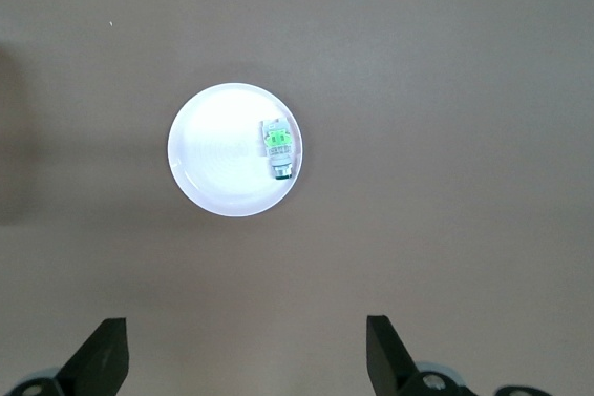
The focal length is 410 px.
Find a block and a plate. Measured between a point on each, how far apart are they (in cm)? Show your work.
Block: at (278, 147), depth: about 54.3 cm
Plate: at (214, 148), depth: about 56.8 cm
Offset across the image: about 8.9 cm
Depth offset = 56.8 - 54.3 = 2.5 cm
Straight-line distance = sqrt(offset across the image^2 + depth offset^2) = sqrt(8.9^2 + 2.5^2) = 9.2 cm
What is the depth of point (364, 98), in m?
0.566
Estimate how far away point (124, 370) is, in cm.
14.7
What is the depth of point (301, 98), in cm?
56.3
